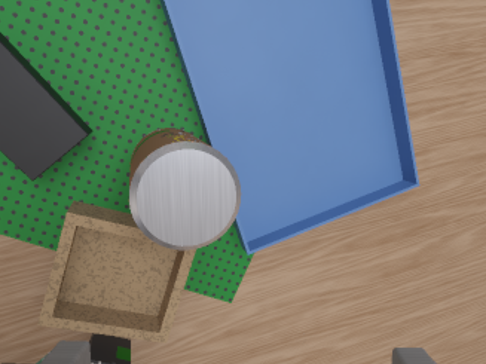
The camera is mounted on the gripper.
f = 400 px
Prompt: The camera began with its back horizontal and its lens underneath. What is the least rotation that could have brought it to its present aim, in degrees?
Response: 19 deg.

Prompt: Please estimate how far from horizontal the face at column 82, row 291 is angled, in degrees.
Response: 0 deg.

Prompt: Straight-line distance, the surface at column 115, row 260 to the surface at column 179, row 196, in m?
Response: 0.146 metres.

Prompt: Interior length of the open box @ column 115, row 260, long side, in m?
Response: 0.086 metres.

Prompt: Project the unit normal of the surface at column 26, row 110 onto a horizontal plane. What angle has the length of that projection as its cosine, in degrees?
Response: 90 deg.

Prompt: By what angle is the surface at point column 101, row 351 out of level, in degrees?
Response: 90 deg.

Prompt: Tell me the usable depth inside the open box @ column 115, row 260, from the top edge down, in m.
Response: 0.028 metres.

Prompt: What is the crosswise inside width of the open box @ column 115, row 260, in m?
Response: 0.077 metres.

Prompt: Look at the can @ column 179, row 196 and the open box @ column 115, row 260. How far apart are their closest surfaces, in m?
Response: 0.017 metres.

